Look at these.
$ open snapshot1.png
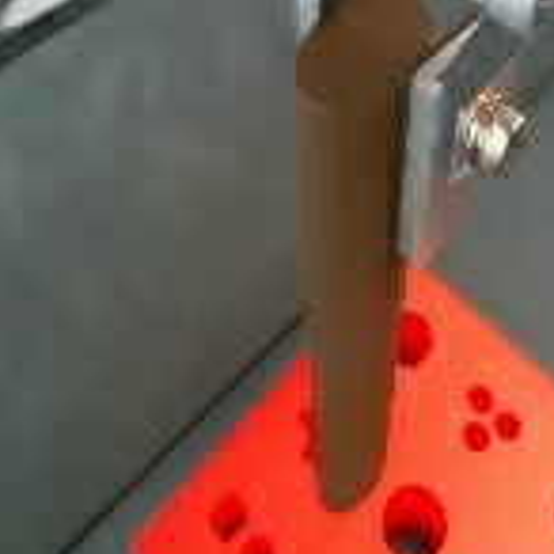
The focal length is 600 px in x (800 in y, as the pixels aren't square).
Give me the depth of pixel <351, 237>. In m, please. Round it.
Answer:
Approximately 0.13 meters.
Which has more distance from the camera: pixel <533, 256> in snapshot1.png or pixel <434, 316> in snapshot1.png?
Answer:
Pixel <533, 256> in snapshot1.png.
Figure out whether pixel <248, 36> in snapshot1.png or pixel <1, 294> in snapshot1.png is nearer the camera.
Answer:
Pixel <1, 294> in snapshot1.png.
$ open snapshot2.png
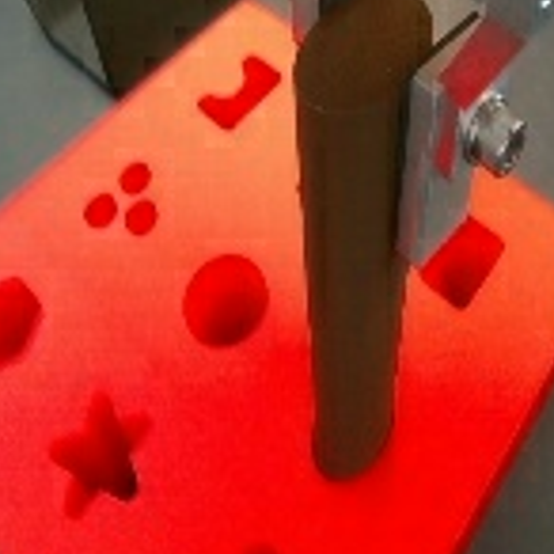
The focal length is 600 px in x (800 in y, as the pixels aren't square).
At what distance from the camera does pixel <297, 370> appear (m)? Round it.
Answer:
Approximately 0.24 meters.
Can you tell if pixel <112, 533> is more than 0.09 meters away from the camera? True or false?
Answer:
True.
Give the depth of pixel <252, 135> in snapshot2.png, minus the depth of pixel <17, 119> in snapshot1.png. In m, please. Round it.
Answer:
-0.08 meters.
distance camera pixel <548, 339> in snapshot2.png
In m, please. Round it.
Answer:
Approximately 0.23 meters.
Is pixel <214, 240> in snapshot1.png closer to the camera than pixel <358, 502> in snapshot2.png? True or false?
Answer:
False.
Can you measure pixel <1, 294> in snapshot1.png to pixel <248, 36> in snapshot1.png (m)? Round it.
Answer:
Approximately 0.21 meters.
